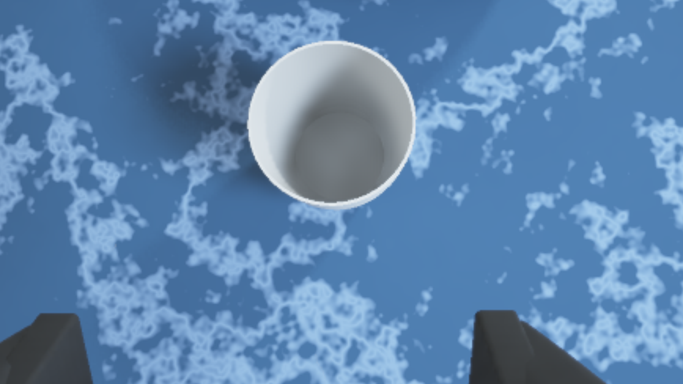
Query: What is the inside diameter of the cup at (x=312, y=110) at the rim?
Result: 6.3 cm
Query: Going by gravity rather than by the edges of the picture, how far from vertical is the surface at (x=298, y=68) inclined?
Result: 1°
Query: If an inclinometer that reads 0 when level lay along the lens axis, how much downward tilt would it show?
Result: 84°
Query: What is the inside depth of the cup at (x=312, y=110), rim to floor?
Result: 8.7 cm
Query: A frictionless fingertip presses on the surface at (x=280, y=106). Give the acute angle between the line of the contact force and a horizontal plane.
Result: 4°
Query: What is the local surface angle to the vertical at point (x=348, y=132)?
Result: 90°
